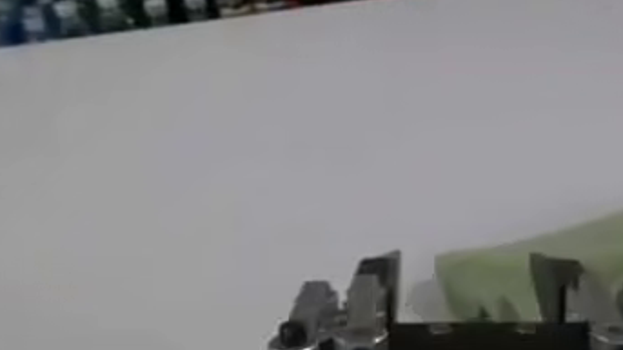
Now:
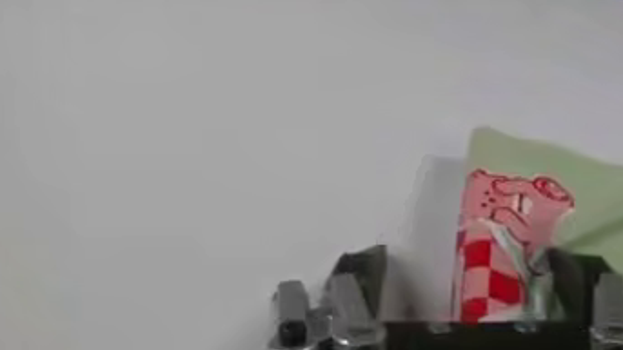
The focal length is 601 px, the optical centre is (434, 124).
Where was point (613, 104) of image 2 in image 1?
[601, 90]
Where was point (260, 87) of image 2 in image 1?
[293, 203]
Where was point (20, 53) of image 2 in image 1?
[22, 267]
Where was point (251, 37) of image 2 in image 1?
[245, 150]
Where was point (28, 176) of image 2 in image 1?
out of view
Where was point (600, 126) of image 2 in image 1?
[605, 117]
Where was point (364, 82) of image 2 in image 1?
[383, 157]
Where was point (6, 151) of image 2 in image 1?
out of view
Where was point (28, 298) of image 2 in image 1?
out of view
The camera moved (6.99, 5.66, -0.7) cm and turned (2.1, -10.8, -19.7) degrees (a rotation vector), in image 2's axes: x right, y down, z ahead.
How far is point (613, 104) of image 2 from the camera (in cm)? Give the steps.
Match in image 1: (601, 90)
Lens distortion: small
Without the rotation = (601, 90) rotated by (-2.1, 10.8, 19.7) degrees = (727, 193)
Shift in x = 727 - 613 = 114 px
Pixels from centre = 727 - 434 = 293 px
Depth = (focal length * move right - pixels from centre * move ahead) / shift = (601 * 6.99 - 293 * (-0.7)) / 114 = (4200.99 - (-205.1)) / 114 = 4406.09 / 114 = 38.6 cm
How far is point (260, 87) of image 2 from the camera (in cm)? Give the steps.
Match in image 1: (293, 203)
Lens distortion: small
Without the rotation = (293, 203) rotated by (-2.1, 10.8, 19.7) degrees = (385, 191)
Shift in x = 385 - 260 = 125 px
Pixels from centre = 385 - 434 = -49 px
Depth = (focal length * move right - pixels from centre * move ahead) / shift = (601 * 6.99 - (-49) * (-0.7)) / 125 = (4200.99 - 34.3) / 125 = 4166.69 / 125 = 33.3 cm
